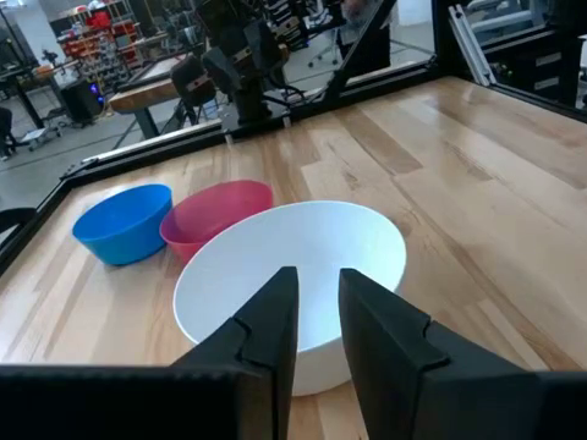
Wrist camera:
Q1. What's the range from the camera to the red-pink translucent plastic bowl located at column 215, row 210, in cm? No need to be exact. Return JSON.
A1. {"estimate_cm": 47}

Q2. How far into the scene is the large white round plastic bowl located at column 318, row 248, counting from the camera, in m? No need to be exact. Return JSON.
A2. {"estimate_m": 0.33}

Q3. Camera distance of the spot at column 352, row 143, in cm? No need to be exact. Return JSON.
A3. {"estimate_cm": 60}

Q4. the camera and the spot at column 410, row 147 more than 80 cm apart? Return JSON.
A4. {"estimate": false}

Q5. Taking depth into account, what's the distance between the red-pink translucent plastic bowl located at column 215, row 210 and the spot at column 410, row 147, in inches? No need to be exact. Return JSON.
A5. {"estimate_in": 10}

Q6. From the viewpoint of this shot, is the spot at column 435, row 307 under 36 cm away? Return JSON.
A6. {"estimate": true}

